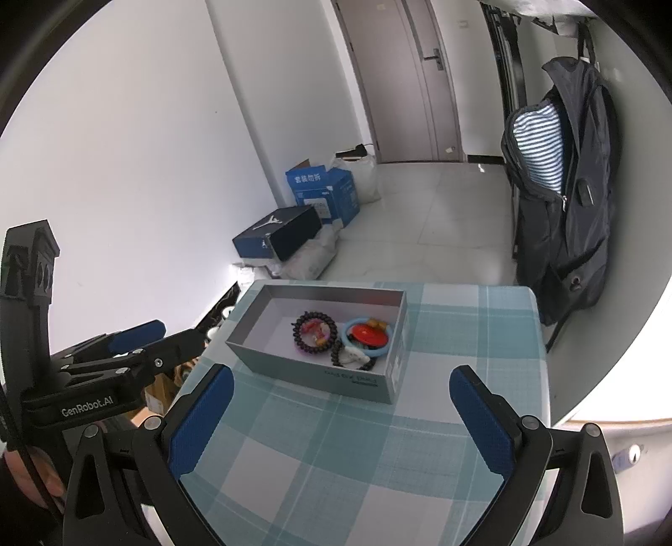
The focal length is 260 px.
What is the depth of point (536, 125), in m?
0.222
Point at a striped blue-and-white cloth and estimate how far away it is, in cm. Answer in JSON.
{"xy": [537, 131], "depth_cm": 22.6}
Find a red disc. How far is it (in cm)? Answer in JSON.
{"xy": [365, 334], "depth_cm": 27.7}
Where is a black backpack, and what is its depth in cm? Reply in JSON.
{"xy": [544, 251], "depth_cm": 32.5}
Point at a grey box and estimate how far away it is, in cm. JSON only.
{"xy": [262, 340], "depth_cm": 31.9}
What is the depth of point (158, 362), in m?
0.114
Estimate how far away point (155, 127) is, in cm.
64.9
